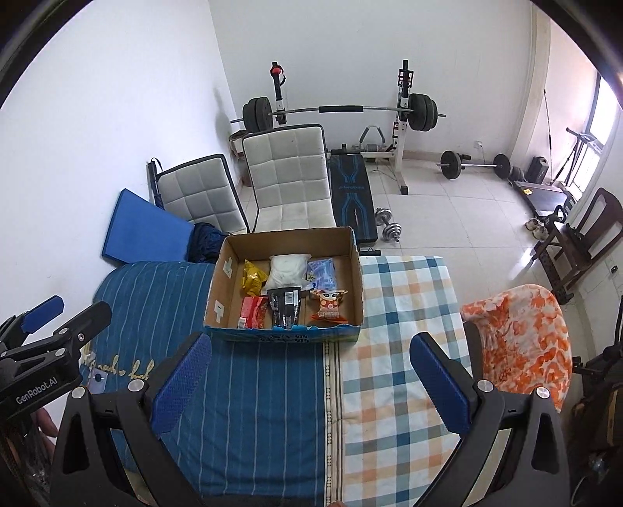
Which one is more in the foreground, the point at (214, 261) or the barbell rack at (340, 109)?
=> point at (214, 261)
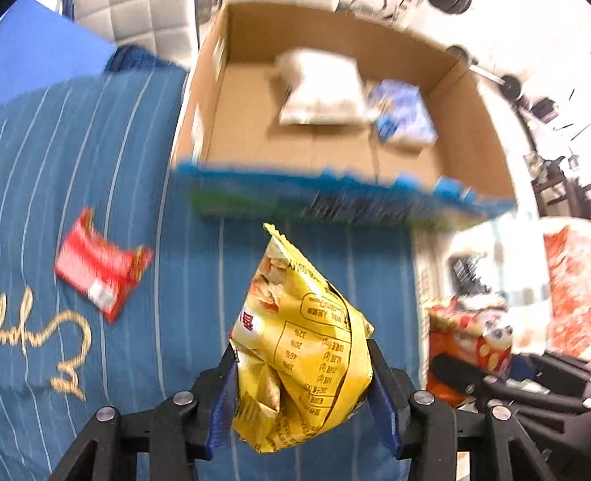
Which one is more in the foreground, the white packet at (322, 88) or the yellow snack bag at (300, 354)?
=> yellow snack bag
